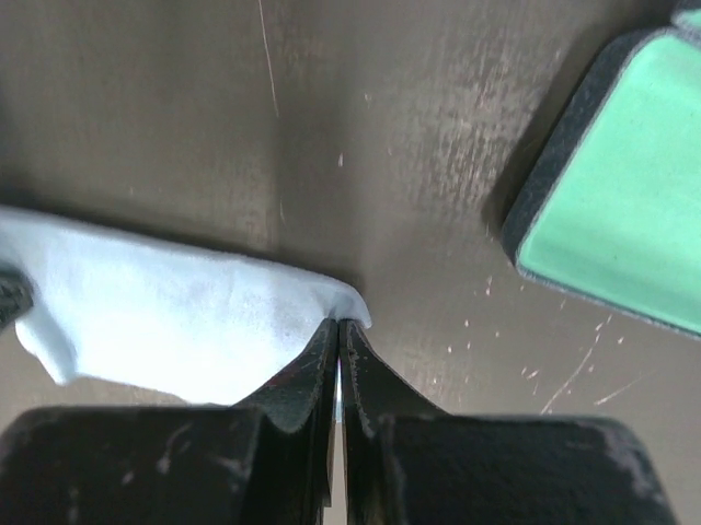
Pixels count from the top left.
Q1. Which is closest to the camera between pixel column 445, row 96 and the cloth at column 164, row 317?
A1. pixel column 445, row 96

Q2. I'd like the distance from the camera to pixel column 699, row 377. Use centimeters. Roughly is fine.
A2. around 16 cm

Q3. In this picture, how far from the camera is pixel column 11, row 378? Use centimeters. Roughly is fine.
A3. around 17 cm

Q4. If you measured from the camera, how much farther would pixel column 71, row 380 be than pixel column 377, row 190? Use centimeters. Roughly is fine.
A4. around 4 cm

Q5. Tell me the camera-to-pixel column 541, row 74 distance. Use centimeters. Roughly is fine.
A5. around 11 cm

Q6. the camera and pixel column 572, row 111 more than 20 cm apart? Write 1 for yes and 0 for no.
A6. 0

